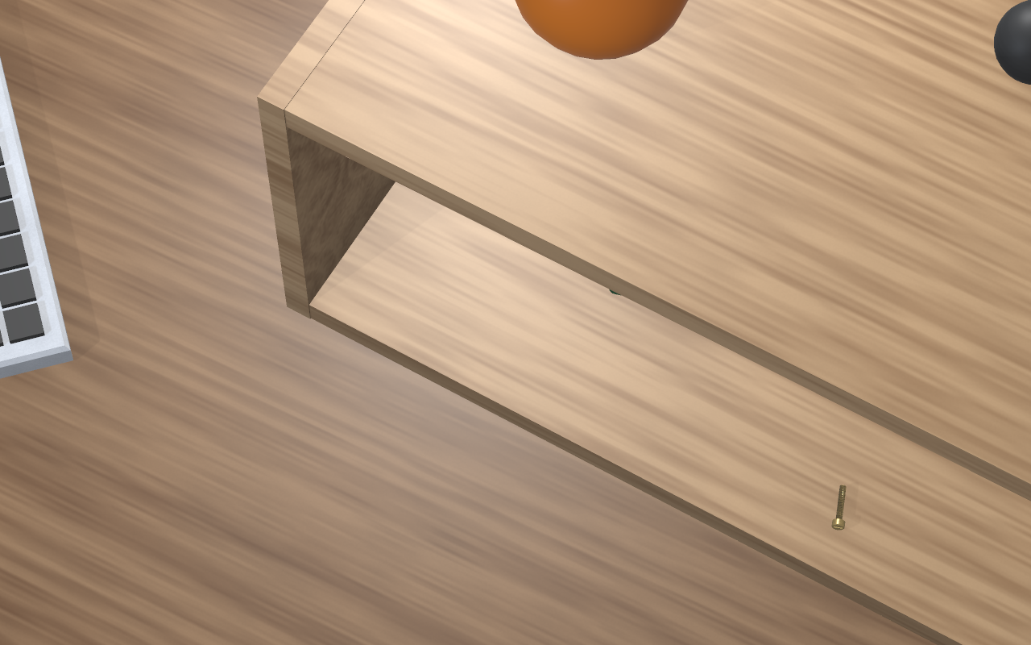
camera range to the bolt seen at [839, 513]: 1179 millimetres
depth reading for the surface at [801, 398]: 1211 millimetres
the surface at [838, 490] depth value: 1189 millimetres
depth reading for the surface at [391, 426]: 1217 millimetres
measured distance the bolt seen at [839, 513] to the surface at [976, 586]: 67 millimetres
viewer distance to the surface at [659, 597]: 1178 millimetres
the surface at [391, 426] distance from the surface at [659, 597]: 145 millimetres
